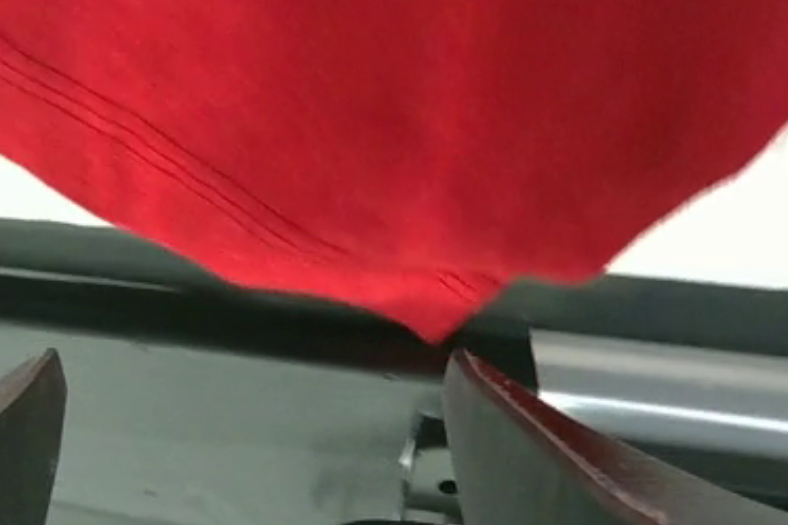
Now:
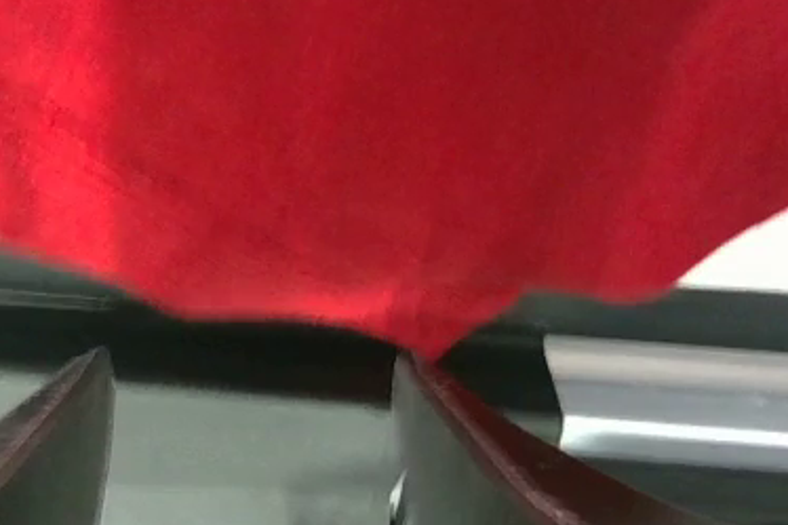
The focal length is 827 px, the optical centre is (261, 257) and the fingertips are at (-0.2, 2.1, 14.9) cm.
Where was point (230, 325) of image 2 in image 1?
[275, 303]
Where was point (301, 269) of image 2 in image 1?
[323, 251]
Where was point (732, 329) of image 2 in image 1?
[682, 329]
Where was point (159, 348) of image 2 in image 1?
[198, 315]
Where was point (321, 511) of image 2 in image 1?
[338, 468]
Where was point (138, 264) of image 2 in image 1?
[203, 244]
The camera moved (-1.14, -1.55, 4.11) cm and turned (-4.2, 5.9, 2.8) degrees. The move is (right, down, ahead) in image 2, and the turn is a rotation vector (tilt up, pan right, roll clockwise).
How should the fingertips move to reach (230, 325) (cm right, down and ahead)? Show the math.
In image 1: (275, 303)
Lens distortion: small
Corrected for the turn = (275, 303) rotated by (4.2, -5.9, -2.8) degrees = (190, 244)
Disparity in y = 244 - 325 = -81 px
Pixels from centre = 244 - 257 = -13 px
Depth = (focal length · move down - pixels from centre · move ahead) / disparity = (827 · (-1.55) - (-13) · 4.11) / (-81) = (-1281.85 - (-53.43)) / (-81) = -1228.42 / (-81) = 15.2 cm
Right of the camera = (x - centre x) · depth / focal length = (230 - 261) · 15.2 / 827 = -0.6 cm
Down from the camera = (y - centre y) · depth / focal length = (325 - 257) · 15.2 / 827 = 1.2 cm
Offset = (right, down, depth) - fingertips = (-0.6, 1.2, 15.2) - (-0.2, 2.1, 14.9) = (-0.4, -0.9, 0.3) cm
Would the fingertips close on that exact spot? maybe
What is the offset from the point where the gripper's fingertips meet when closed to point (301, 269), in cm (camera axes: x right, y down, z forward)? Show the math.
In image 1: (323, 251)
Lens distortion: small
Corrected for the turn = (323, 251) rotated by (4.2, -5.9, -2.8) degrees = (236, 189)
Disparity in y = 189 - 269 = -80 px
Pixels from centre = 189 - 257 = -68 px
Depth = (focal length · move down - pixels from centre · move ahead) / disparity = (827 · (-1.55) - (-68) · 4.11) / (-80) = (-1281.85 - (-279.48)) / (-80) = -1002.37 / (-80) = 12.5 cm
Right of the camera = (x - centre x) · depth / focal length = (301 - 261) · 12.5 / 827 = 0.6 cm
Down from the camera = (y - centre y) · depth / focal length = (269 - 257) · 12.5 / 827 = 0.2 cm
Offset = (right, down, depth) - fingertips = (0.6, 0.2, 12.5) - (-0.2, 2.1, 14.9) = (0.8, -1.9, -2.4) cm
Would the fingertips close on that exact spot? no
